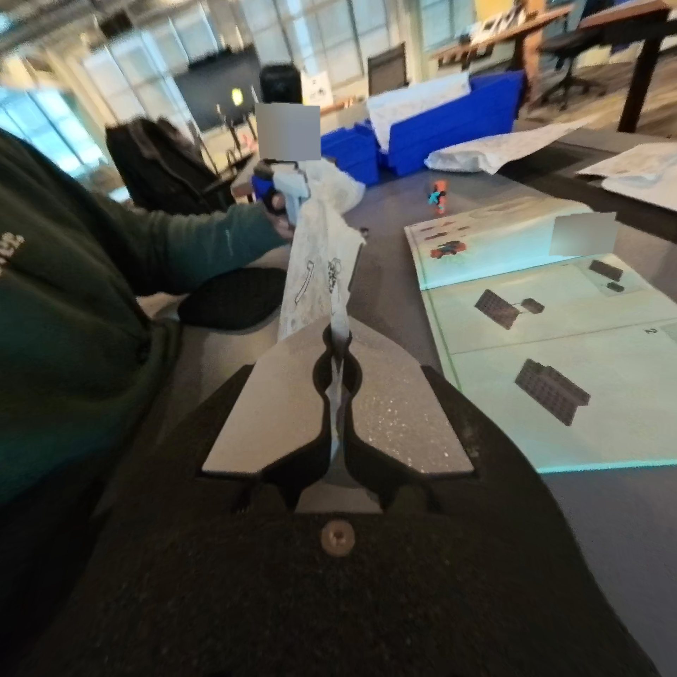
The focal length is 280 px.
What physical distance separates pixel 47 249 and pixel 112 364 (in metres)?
0.126

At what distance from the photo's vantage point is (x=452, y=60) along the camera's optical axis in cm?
301.0

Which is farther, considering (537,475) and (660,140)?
(660,140)

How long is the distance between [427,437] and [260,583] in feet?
0.151

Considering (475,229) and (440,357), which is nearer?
(440,357)

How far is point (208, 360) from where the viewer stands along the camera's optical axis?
349 mm

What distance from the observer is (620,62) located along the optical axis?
355.5 cm

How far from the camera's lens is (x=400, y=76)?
119.77 inches

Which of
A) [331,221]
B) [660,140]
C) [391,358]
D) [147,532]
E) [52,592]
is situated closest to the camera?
[147,532]

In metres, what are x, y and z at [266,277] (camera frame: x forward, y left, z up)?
(0.428, 0.109, 0.092)

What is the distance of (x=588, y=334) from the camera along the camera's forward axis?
0.220m

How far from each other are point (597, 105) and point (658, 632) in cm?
424.7

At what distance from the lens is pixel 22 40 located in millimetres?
3951

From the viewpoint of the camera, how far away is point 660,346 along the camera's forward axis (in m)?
0.198

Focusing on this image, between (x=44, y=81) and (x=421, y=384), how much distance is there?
7922 mm

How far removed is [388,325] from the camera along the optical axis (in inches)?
11.75

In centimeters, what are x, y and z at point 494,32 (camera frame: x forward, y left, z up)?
(243.9, -134.0, 262.9)
